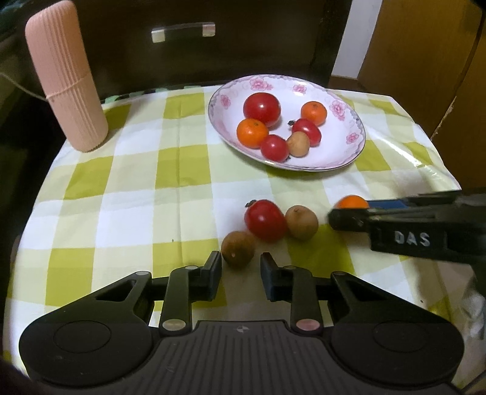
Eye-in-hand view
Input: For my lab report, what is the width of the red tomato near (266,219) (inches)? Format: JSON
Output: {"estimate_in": 1.5}
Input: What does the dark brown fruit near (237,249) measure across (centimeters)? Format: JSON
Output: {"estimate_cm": 2.8}
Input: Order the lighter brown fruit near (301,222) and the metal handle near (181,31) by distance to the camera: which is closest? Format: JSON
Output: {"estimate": "lighter brown fruit"}
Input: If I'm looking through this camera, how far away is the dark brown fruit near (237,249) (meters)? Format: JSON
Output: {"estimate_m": 0.165}
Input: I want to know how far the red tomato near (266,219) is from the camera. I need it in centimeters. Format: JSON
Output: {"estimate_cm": 17.4}
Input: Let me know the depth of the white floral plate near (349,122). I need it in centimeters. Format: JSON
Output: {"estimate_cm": 25.0}
